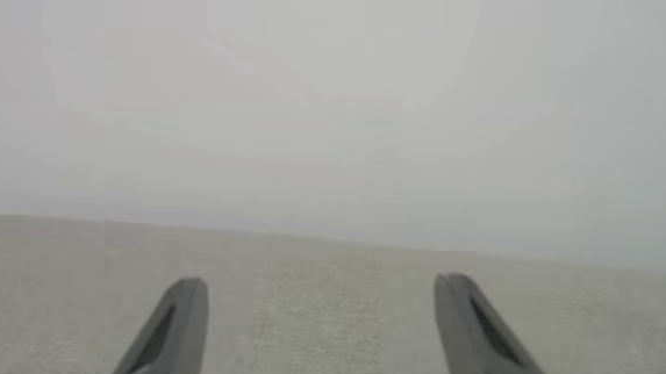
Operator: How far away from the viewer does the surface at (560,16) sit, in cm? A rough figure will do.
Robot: 54 cm.
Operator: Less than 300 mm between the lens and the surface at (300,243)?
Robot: No.
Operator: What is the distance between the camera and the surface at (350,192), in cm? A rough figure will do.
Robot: 61 cm.
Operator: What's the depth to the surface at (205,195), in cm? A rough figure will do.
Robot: 60 cm.
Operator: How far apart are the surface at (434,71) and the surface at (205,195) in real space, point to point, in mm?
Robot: 263 mm.
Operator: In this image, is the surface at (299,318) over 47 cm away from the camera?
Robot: No.
